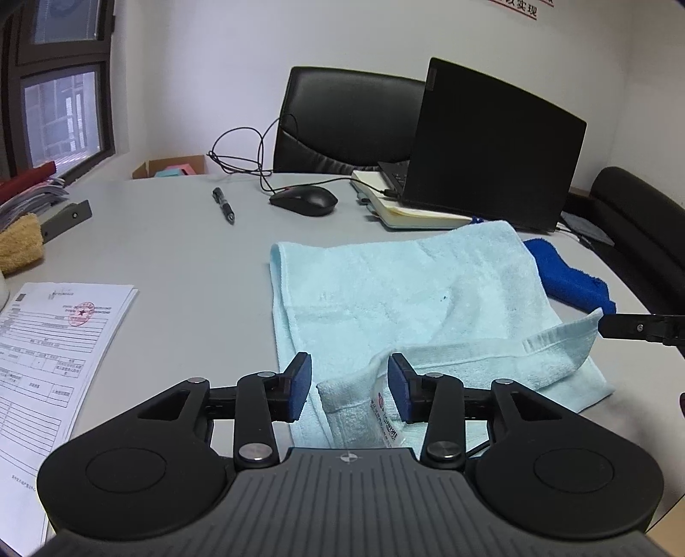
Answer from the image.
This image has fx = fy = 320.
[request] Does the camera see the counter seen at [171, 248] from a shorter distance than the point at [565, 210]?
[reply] yep
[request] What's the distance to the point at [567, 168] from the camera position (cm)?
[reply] 44 centimetres from the camera.
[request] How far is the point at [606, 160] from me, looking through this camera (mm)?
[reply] Its depth is about 1800 millimetres.
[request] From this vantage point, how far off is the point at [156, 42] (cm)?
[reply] Estimated at 110 centimetres.
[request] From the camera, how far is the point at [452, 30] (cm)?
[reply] 128 centimetres, roughly.
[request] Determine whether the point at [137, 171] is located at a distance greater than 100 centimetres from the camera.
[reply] yep
